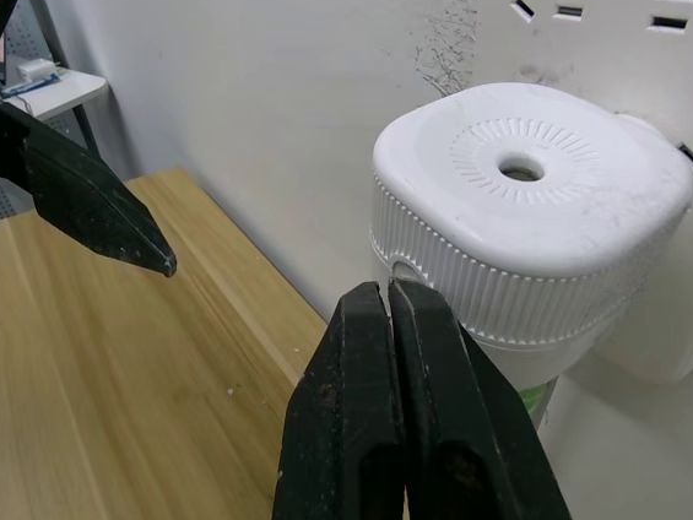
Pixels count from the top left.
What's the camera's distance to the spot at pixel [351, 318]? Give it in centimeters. 7.7 centimeters
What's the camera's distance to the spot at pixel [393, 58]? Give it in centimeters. 20.6 centimeters
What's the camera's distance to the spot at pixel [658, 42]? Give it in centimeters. 10.6 centimeters
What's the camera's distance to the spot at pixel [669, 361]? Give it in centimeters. 13.5 centimeters
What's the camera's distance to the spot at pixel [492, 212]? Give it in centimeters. 8.3 centimeters
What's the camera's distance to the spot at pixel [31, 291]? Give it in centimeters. 39.8 centimeters
